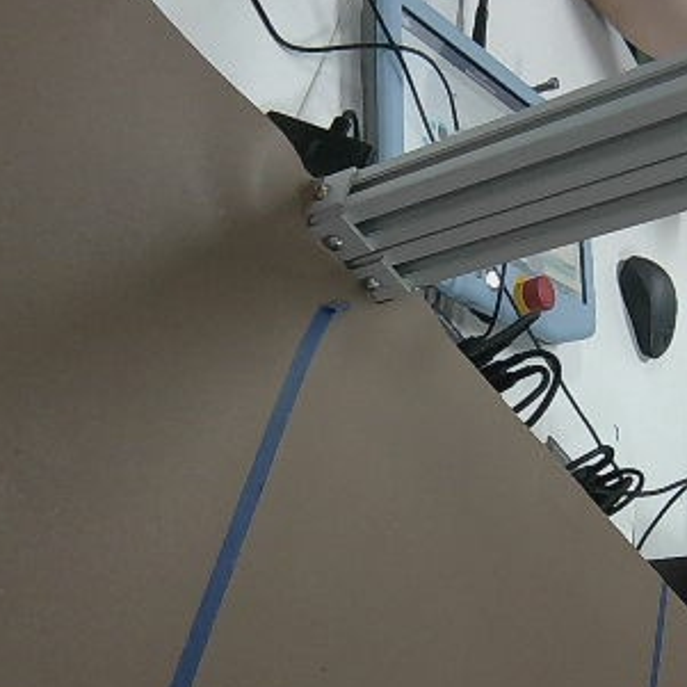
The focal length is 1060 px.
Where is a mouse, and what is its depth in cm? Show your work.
Location: (649, 295)
Opposite edges: (637, 257), (666, 349)
Size in pixels = sqrt((666 - 637)**2 + (349 - 257)**2) = 96 px
Real size ~ 10.2 cm
Distance from the camera = focal length * real size / size in pixels = 1060 * 10.2 / 96 = 112.6 cm
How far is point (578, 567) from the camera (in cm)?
70.0
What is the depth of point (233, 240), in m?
0.481
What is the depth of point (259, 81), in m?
0.679
